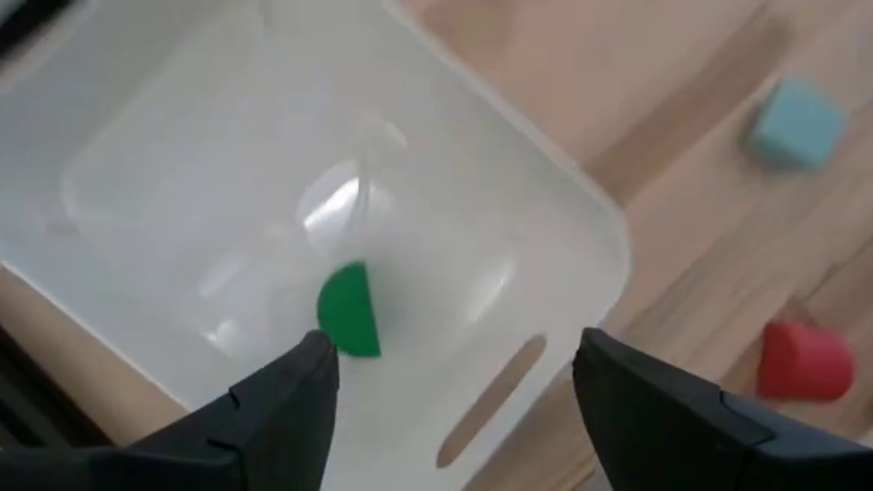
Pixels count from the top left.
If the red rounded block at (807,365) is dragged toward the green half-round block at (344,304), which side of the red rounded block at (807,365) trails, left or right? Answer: right
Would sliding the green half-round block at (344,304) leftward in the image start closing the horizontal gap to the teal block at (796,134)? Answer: no
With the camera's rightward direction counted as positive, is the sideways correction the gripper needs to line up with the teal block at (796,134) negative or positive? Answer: positive
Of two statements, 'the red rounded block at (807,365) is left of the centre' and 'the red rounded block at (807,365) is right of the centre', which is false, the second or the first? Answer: the first
